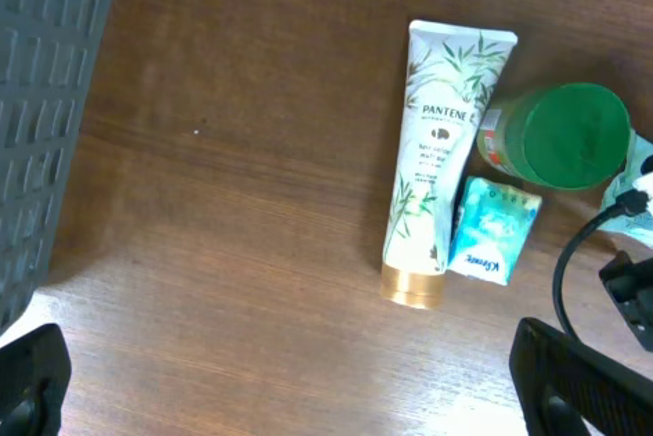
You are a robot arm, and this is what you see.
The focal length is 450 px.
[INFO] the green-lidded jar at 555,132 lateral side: right
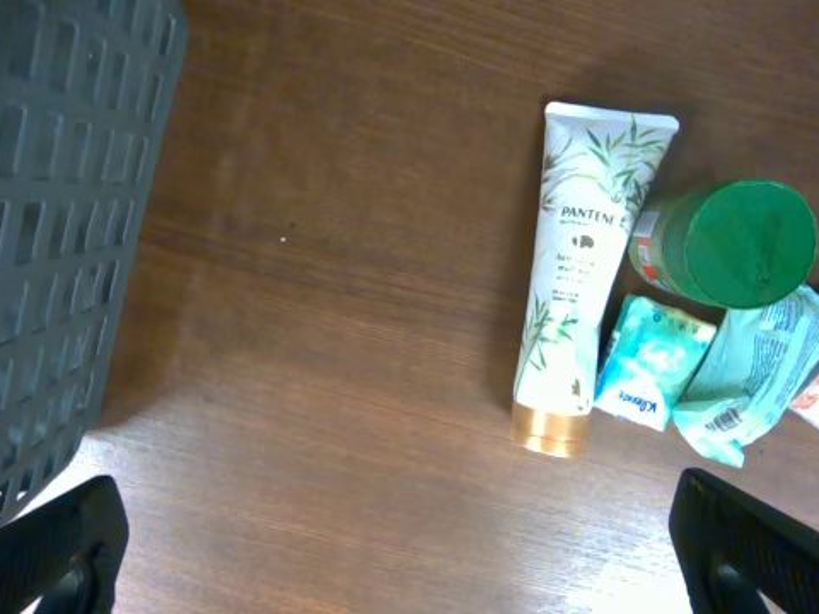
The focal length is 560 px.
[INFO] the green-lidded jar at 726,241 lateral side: right
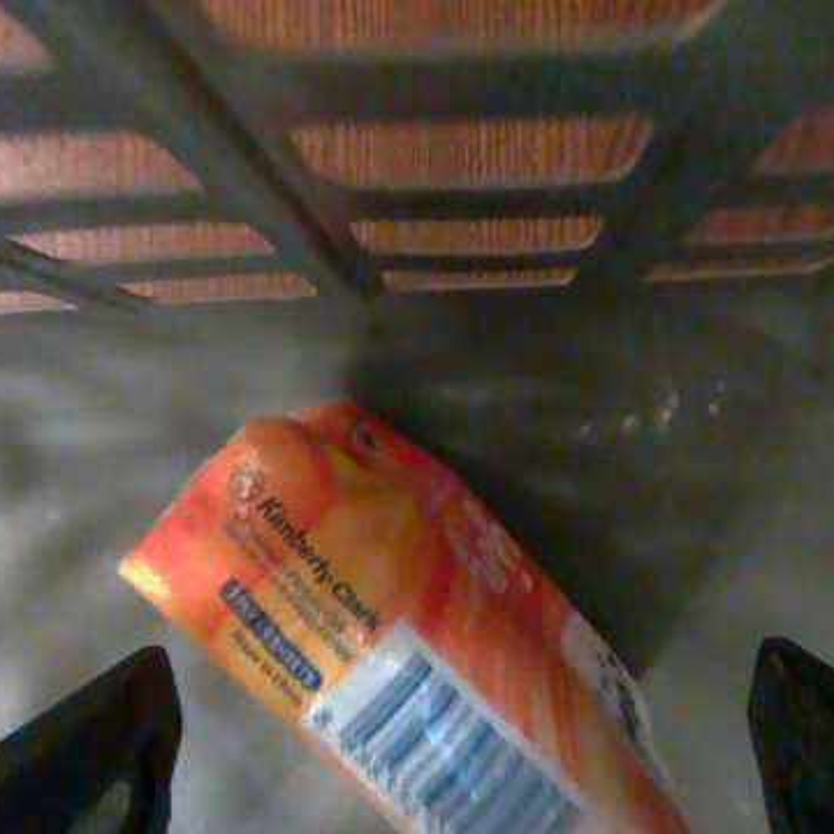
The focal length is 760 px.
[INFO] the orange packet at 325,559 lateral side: left
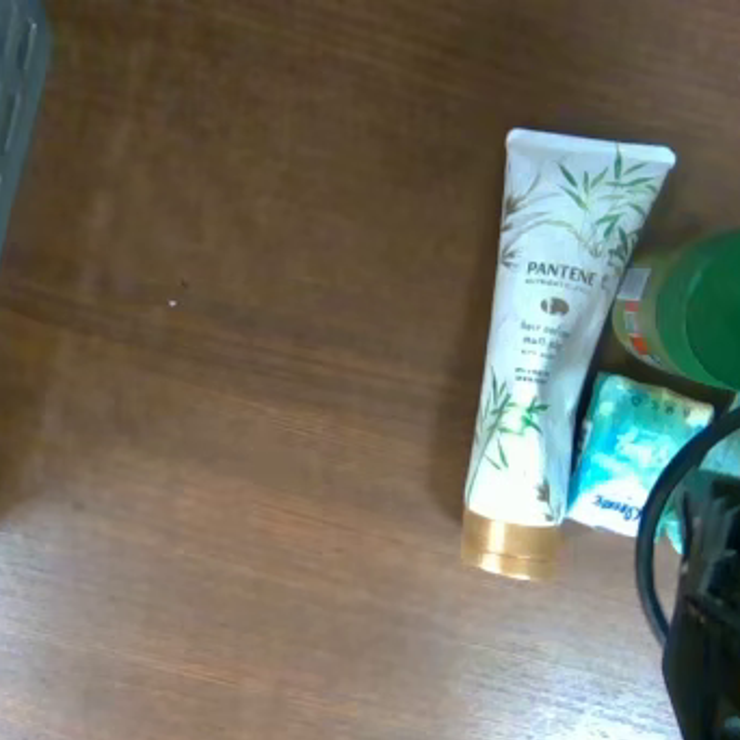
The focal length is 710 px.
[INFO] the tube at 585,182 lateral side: right
